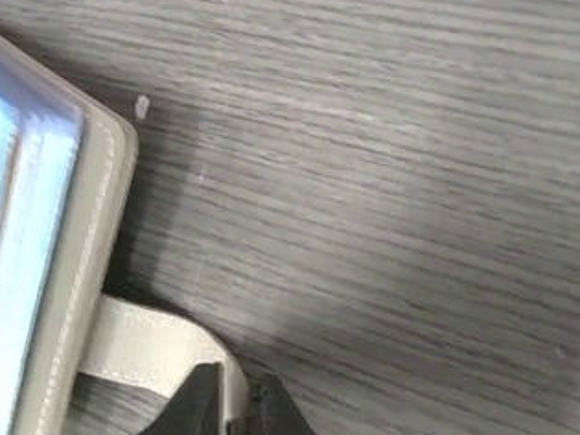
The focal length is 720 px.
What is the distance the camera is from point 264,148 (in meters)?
0.15

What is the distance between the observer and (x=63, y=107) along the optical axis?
146 millimetres

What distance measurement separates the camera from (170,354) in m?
0.16

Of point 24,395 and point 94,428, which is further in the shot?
point 94,428

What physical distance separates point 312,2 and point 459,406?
8.2 centimetres

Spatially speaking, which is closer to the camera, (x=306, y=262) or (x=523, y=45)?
(x=523, y=45)

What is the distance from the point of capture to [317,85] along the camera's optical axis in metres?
0.14

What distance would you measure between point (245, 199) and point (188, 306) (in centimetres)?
2.9

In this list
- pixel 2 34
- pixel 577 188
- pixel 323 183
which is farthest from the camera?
pixel 2 34

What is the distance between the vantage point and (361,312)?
14.4cm

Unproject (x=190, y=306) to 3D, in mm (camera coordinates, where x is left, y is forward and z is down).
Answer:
(23, 163, 21)

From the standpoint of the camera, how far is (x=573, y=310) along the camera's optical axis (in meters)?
0.13

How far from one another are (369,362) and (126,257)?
63 mm

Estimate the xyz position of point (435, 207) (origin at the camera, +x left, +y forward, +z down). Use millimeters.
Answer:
(-26, 135, -2)

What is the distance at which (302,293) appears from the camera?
0.491 feet

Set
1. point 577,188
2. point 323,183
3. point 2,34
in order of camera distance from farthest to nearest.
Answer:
point 2,34, point 323,183, point 577,188

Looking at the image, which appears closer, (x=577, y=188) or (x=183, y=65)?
(x=577, y=188)

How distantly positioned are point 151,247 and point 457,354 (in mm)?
72

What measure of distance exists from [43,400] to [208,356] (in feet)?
0.13

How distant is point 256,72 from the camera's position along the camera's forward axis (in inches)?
5.84

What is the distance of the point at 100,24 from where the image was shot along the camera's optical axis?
0.16 m

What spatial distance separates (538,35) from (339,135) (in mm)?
38

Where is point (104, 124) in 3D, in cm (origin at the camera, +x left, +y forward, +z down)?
(3.8, 14.7, -1.9)
